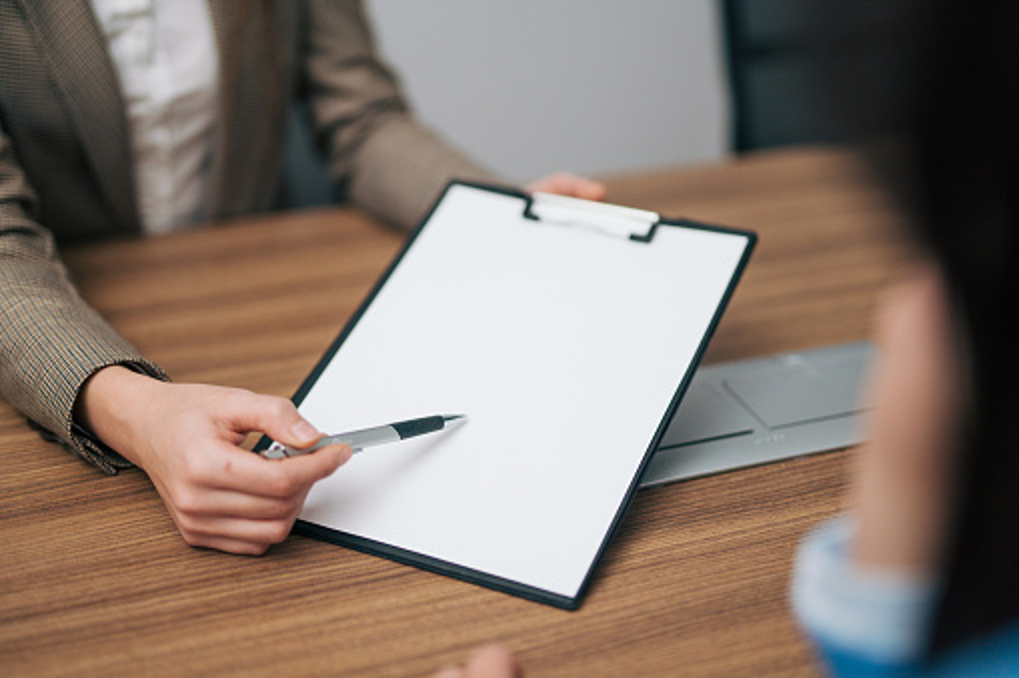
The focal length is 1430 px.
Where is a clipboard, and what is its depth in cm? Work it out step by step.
Location: (521, 379)
Endpoints: (365, 551), (661, 223)
Apparent size = √((661 - 365)² + (551 - 223)²) = 442 px
True size ≈ 27.7 cm
Depth = focal length × true size / apparent size = 1430 × 27.7 / 442 = 89.6 cm
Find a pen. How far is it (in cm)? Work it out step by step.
Location: (375, 435)
Endpoints: (263, 455), (465, 419)
Apparent size = √((465 - 263)² + (455 - 419)²) = 205 px
True size ≈ 12.2 cm
Depth = focal length × true size / apparent size = 1430 × 12.2 / 205 = 85.1 cm
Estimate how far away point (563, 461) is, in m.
0.847
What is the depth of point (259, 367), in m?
1.035
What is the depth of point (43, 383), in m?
0.921
